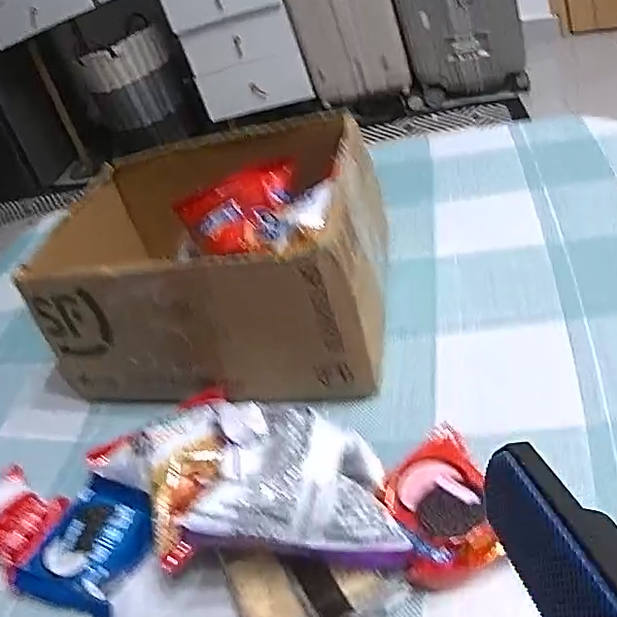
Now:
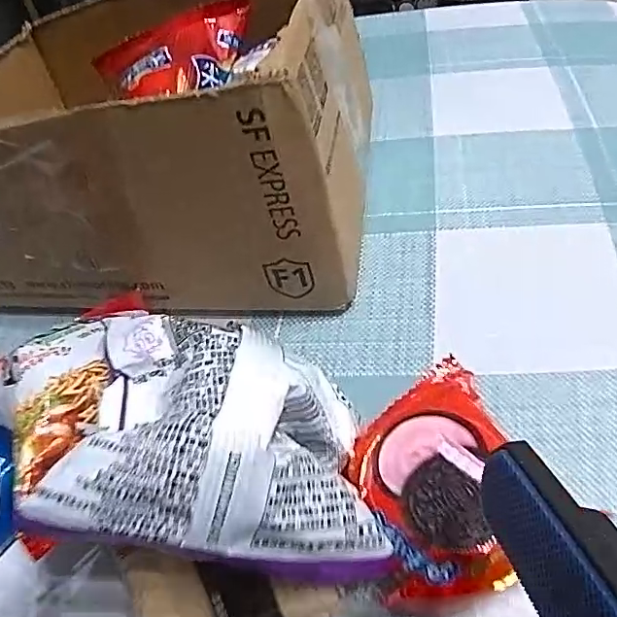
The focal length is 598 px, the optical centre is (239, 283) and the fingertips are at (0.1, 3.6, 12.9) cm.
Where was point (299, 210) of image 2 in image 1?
[342, 330]
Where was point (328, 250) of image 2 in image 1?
[361, 355]
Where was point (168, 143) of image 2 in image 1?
[251, 287]
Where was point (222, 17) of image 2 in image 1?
[273, 174]
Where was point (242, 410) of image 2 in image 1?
[318, 460]
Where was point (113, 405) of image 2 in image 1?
[230, 463]
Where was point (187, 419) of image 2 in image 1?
[283, 467]
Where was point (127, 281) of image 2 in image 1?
[212, 378]
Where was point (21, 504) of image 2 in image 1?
[179, 524]
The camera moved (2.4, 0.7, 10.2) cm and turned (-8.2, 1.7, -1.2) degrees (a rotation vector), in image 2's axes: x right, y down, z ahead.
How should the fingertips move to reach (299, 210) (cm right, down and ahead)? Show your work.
In image 1: (342, 330)
Lens distortion: small
Without the rotation = (342, 330) rotated by (8.2, -1.7, 1.2) degrees = (324, 246)
Shift in y = 246 - 210 = 36 px
Pixels from centre = 246 - 283 = -37 px
Depth = (focal length * move down - pixels from centre * move ahead) / shift = (598 * 0.7 - (-37) * 10.2) / 36 = (418.6 - (-377.4)) / 36 = 796 / 36 = 22.1 cm
Right of the camera = (x - centre x) * depth / focal length = (299 - 239) * 22.1 / 598 = 2.2 cm
Down from the camera = (y - centre y) * depth / focal length = (210 - 283) * 22.1 / 598 = -2.7 cm
Offset = (right, down, depth) - fingertips = (2.2, -2.7, 22.1) - (0.1, 3.6, 12.9) = (2.1, -6.3, 9.2) cm
Between the fingers? no
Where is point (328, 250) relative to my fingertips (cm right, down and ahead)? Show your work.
In image 1: (361, 355)
Lens distortion: too large to triangulate
Depth by eye ~ 22.6 cm
Right of the camera = (x - centre x) * depth / focal length = (328 - 239) * 22.6 / 598 = 3.4 cm
Down from the camera = (y - centre y) * depth / focal length = (250 - 283) * 22.6 / 598 = -1.2 cm
Offset = (right, down, depth) - fingertips = (3.4, -1.2, 22.6) - (0.1, 3.6, 12.9) = (3.3, -4.8, 9.7) cm
Between the fingers? no
